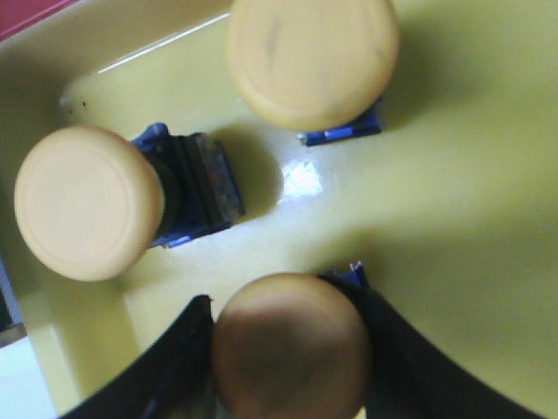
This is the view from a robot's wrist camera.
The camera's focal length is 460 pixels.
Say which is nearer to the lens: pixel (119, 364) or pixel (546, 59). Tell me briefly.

Should be pixel (546, 59).

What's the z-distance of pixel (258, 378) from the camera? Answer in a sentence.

That's 3.6 in.

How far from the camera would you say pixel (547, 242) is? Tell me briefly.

Estimated at 6.3 in.

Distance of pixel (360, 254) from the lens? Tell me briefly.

6.9 in, roughly.

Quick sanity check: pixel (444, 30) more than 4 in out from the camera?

Yep

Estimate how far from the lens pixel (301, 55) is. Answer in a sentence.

It's 4.0 in away.

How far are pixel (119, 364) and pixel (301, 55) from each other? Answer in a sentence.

They're about 6.0 in apart.

